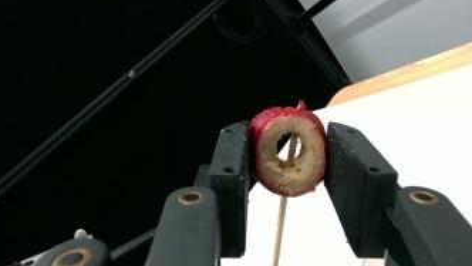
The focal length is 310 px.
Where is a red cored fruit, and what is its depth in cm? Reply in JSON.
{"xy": [289, 179], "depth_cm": 9.4}
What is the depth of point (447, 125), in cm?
31.5
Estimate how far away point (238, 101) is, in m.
1.470
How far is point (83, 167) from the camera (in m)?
1.149
